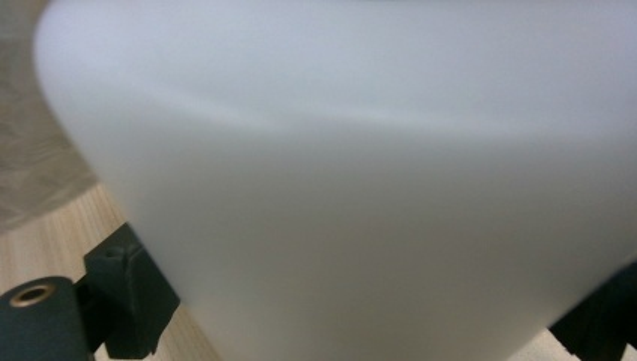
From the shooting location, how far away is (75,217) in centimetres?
17.0

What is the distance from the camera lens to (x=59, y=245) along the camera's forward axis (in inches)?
6.17

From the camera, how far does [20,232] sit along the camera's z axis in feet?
0.533

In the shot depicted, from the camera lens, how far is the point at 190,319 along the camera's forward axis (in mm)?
113

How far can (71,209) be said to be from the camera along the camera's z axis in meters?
0.173
